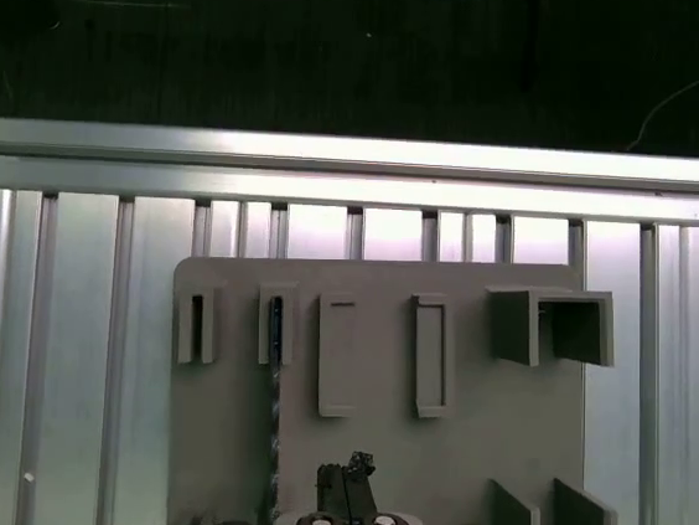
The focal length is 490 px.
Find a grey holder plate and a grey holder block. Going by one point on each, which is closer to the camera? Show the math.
Grey holder plate: at (433, 367), depth ≈ 23.7 cm
Grey holder block: at (534, 322), depth ≈ 21.3 cm
Depths: 21.3 < 23.7
Answer: grey holder block
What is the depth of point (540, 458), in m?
0.246
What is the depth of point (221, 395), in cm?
24.2
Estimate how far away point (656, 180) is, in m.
0.262
